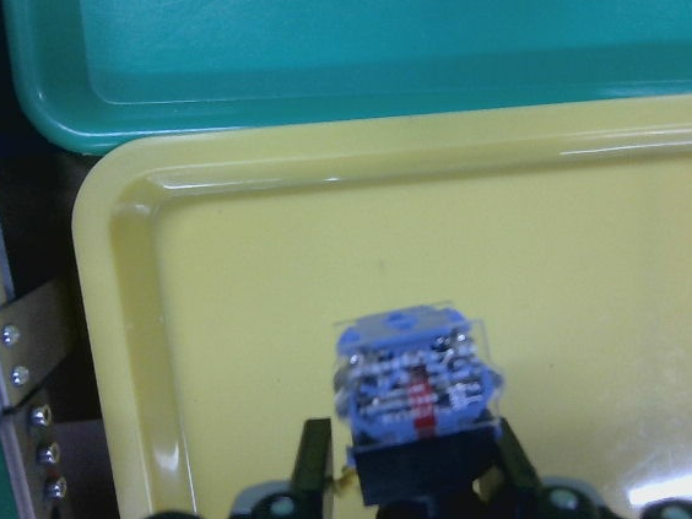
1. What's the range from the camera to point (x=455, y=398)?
About 5.4 inches from the camera.
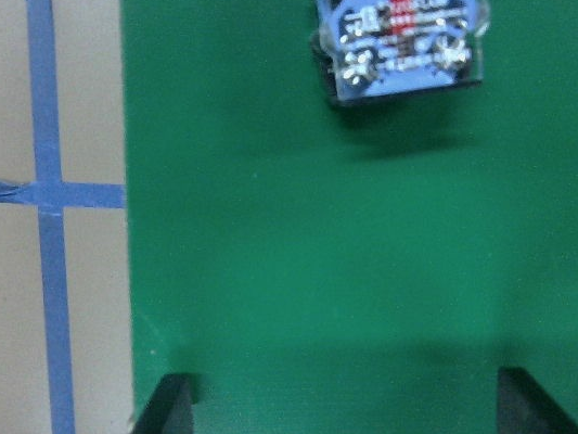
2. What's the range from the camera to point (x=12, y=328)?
About 8.7 inches from the camera.
